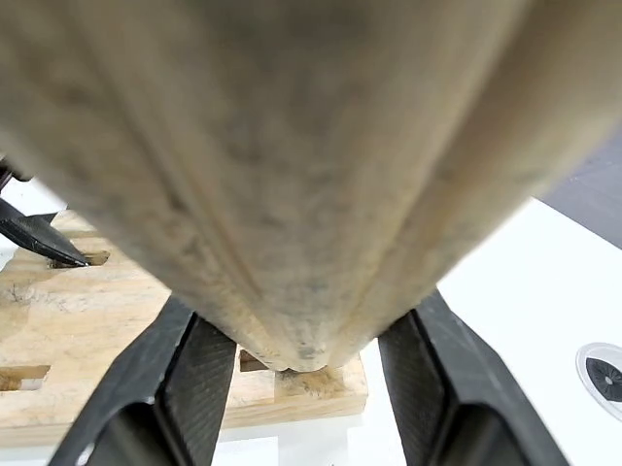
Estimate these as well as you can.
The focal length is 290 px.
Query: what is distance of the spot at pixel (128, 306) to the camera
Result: About 0.179 meters.
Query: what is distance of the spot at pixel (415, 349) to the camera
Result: About 0.063 meters.
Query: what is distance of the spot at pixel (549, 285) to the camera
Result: About 0.223 meters.
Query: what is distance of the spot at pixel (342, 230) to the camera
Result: About 0.048 meters.
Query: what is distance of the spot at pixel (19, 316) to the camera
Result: About 0.178 meters.
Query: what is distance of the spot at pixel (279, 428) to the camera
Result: About 0.152 meters.
